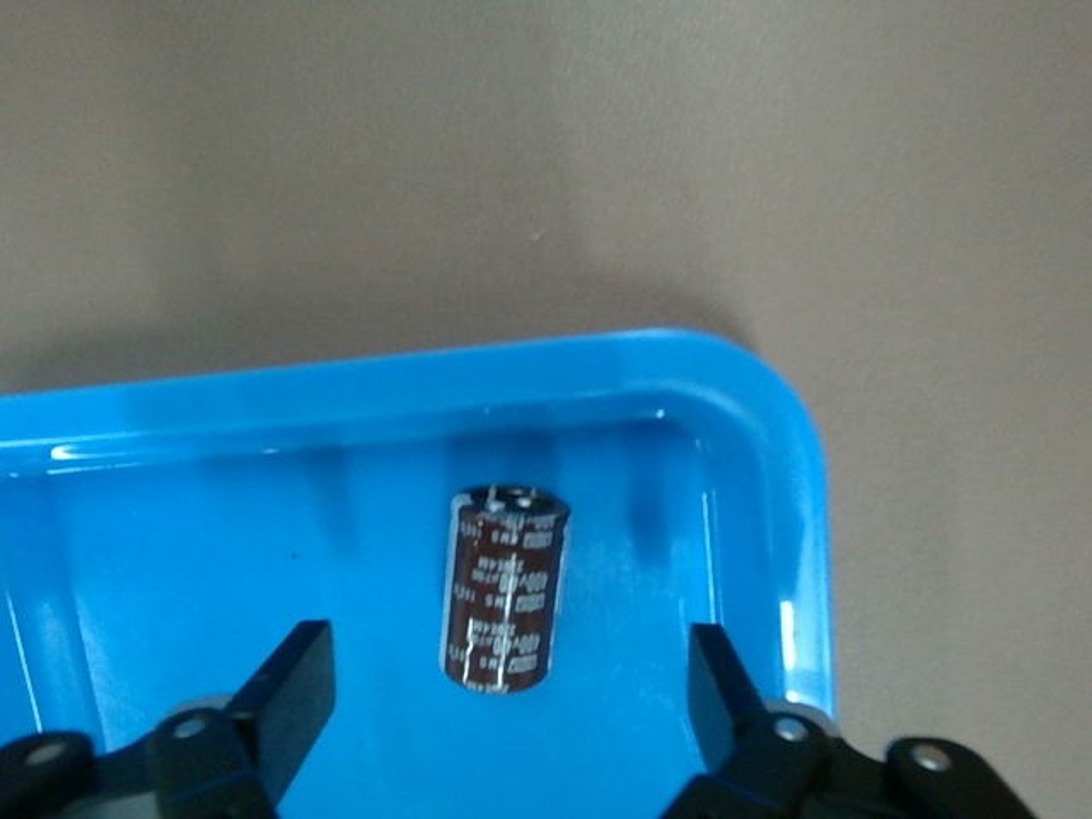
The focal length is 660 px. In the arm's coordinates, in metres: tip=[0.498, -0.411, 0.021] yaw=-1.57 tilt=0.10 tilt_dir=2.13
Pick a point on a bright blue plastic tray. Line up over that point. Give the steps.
Bright blue plastic tray: pixel (775, 444)
Going straight down, the gripper lands at: (510, 666)
Offset right in the picture ~ 0.061 m
Offset up in the picture ~ 0.057 m
Picture right, in the arm's axes = (cos(yaw), sin(yaw)) = (cos(-1.57), sin(-1.57)) = (0.001, -1.000)
Picture up, in the arm's axes = (-sin(yaw), cos(yaw)) = (1.000, 0.001)
Move = offset right * picture right + offset up * picture up = 0.061 * (0.001, -1.000) + 0.057 * (1.000, 0.001) = (0.057, -0.061) m
Target = tip + move = (0.498, -0.411) + (0.057, -0.061) = (0.555, -0.472) m
Distance to move = sqrt(0.057**2 + (-0.061)**2) = 0.083 m
Lined up already (within 0.02 m)? 0.083 >= 0.02, so no
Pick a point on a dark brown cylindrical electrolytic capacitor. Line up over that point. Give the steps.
Dark brown cylindrical electrolytic capacitor: pixel (507, 587)
Going straight down, the gripper lands at: (510, 666)
Offset right in the picture ~ 0.001 m
Offset up in the picture ~ 0.022 m
Picture right, in the arm's axes = (cos(yaw), sin(yaw)) = (cos(-1.57), sin(-1.57)) = (0.001, -1.000)
Picture up, in the arm's axes = (-sin(yaw), cos(yaw)) = (1.000, 0.001)
Move = offset right * picture right + offset up * picture up = 0.001 * (0.001, -1.000) + 0.022 * (1.000, 0.001) = (0.022, -0.001) m
Target = tip + move = (0.498, -0.411) + (0.022, -0.001) = (0.520, -0.412) m
Distance to move = sqrt(0.022**2 + (-0.001)**2) = 0.022 m
Lined up already (within 0.02 m)? 0.022 >= 0.02, so no
